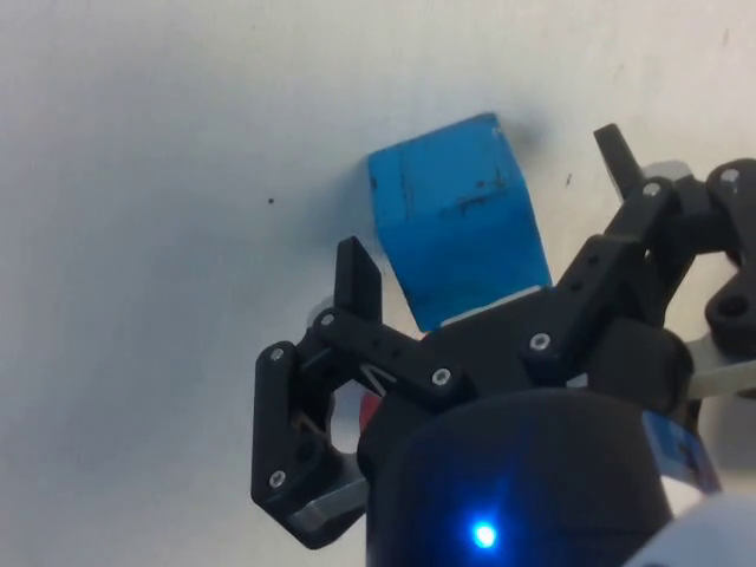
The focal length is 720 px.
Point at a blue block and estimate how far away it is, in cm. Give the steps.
Position in the image: (455, 221)
Edges: (384, 247), (529, 196)
Span in pixels = √((529 − 384)² + (247 − 196)²) = 154 px
Physical span ≈ 4.8 cm
Distance = focal length × physical span / span in pixels = 720 × 4.8 / 154 = 22.4 cm
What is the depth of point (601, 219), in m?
0.290
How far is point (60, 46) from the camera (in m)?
0.233
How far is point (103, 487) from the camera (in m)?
0.375
